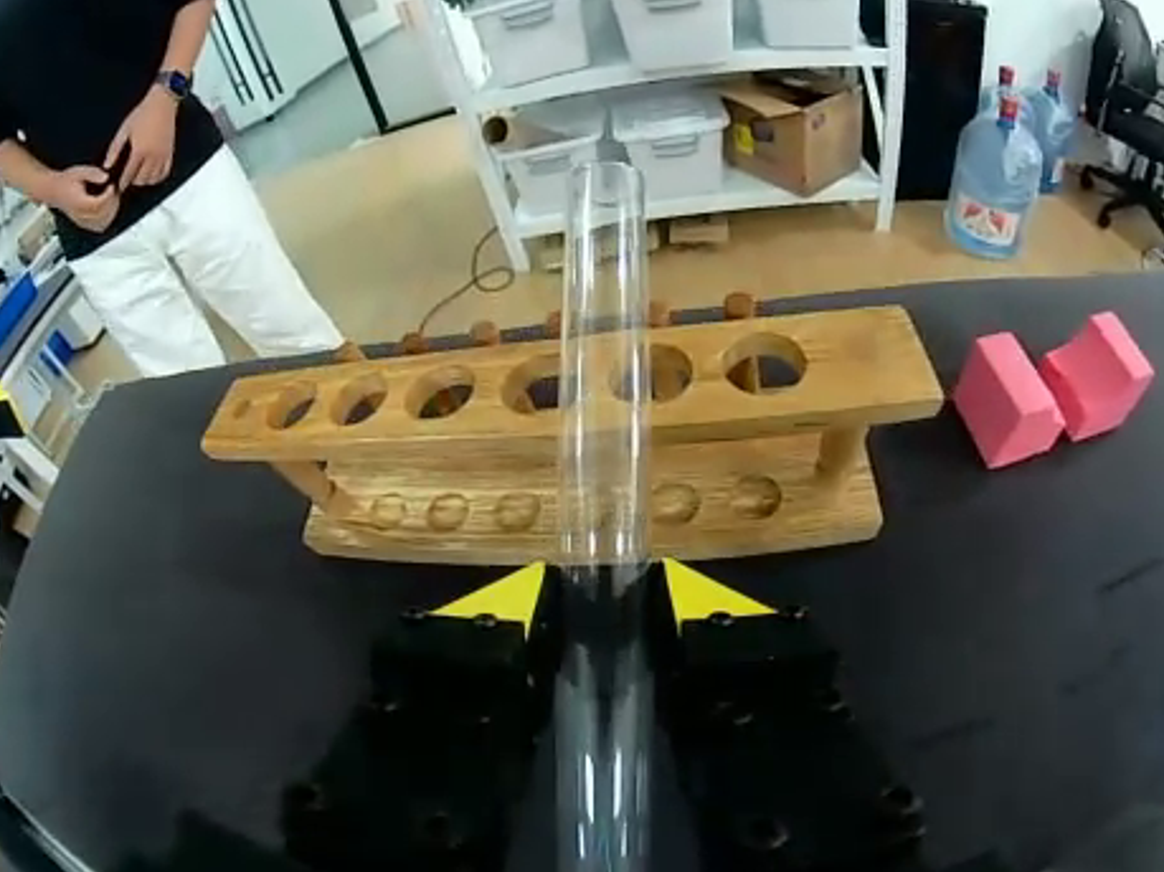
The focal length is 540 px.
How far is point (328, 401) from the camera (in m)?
0.155
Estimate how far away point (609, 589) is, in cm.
10.0
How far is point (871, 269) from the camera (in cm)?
136.3
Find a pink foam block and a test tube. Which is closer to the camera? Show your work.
Pink foam block: pixel (1002, 401), depth ≈ 16.8 cm
Test tube: pixel (604, 683), depth ≈ 9.2 cm
Compare the depths: 9.2 < 16.8
Closer to the camera: test tube
